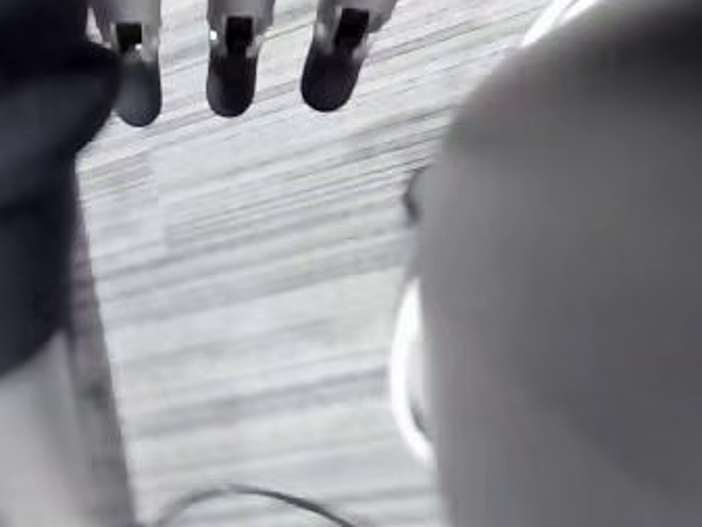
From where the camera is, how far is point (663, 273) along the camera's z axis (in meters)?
0.168

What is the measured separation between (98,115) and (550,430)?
0.161 metres

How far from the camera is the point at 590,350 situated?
0.591 feet

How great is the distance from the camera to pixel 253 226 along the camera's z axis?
64.2 cm

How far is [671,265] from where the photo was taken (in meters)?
0.167

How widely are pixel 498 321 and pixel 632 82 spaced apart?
0.264 ft

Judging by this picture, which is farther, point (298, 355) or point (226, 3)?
point (298, 355)

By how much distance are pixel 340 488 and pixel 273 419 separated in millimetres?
85

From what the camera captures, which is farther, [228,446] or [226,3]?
[228,446]

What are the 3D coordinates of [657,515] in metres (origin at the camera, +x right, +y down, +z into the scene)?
(0.065, 0.054, 0.162)

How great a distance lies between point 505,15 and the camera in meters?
0.604

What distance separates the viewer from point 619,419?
17.1 centimetres

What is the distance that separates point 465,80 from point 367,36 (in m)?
0.489

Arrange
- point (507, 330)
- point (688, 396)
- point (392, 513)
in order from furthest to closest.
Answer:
point (392, 513) > point (507, 330) > point (688, 396)

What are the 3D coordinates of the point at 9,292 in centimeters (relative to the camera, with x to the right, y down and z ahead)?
(-3.5, 0.3, 5.9)

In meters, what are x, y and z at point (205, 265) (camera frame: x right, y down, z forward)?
(-0.152, 0.003, 0.650)

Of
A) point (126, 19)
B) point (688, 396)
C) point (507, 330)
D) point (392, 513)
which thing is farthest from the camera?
point (392, 513)

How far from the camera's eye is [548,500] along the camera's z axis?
0.190 meters

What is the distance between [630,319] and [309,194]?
1.577 ft

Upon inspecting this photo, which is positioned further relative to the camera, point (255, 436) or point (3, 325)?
point (255, 436)

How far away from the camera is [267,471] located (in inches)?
24.81

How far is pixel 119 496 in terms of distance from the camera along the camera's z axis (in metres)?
0.654

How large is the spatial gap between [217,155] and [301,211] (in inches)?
4.41
